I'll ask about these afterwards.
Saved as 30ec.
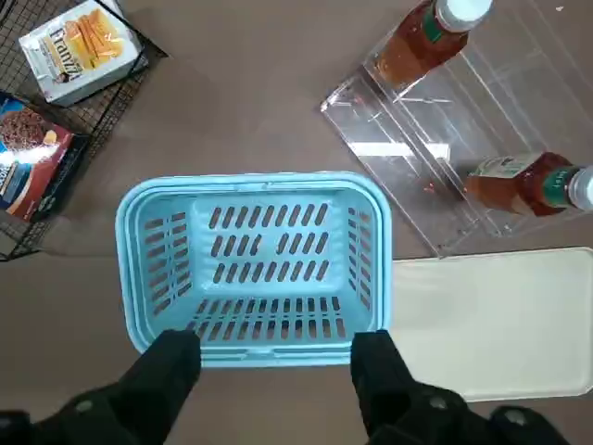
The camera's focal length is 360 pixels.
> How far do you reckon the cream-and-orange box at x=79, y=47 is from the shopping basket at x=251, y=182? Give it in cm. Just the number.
34.8
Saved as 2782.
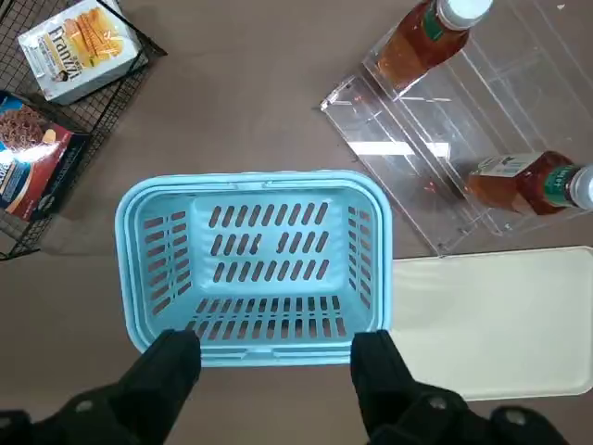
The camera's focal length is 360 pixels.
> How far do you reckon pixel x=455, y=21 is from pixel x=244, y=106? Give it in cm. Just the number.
34.8
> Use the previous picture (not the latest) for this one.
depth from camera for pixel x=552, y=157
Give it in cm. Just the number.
37.6
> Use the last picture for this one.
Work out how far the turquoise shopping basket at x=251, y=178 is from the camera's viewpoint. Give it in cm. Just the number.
40.7
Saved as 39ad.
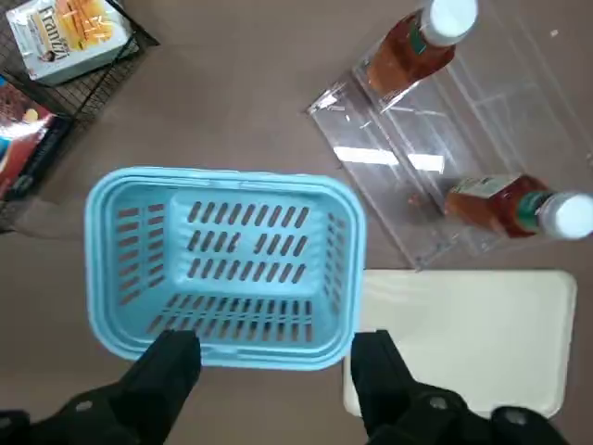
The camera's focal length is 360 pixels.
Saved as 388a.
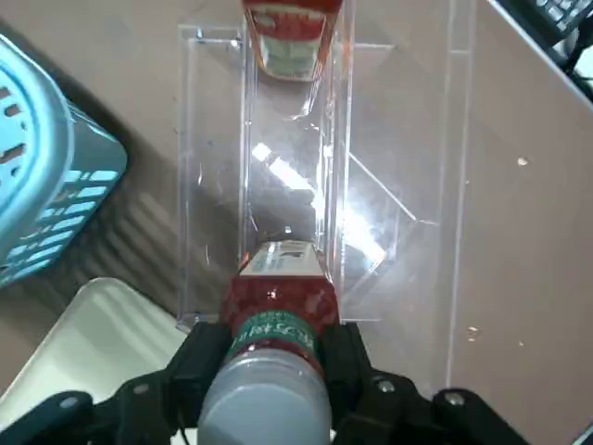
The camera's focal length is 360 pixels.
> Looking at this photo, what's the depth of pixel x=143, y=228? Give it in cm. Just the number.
39.2
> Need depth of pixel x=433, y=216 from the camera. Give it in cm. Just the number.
40.1
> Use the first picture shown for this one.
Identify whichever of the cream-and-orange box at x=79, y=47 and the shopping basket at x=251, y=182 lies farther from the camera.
cream-and-orange box
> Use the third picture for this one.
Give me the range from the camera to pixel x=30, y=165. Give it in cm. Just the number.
52.6
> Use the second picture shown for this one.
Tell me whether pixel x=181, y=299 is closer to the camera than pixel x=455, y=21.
no
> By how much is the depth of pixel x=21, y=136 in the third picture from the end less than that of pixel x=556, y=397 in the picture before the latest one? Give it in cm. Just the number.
10.8
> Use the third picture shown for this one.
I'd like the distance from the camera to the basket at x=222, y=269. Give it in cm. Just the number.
59.9
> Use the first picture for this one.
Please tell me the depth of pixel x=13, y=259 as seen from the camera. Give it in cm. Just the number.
56.6
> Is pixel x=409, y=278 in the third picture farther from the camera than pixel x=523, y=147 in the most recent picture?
yes
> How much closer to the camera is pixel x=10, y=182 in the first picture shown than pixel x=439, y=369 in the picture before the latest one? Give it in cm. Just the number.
9.3
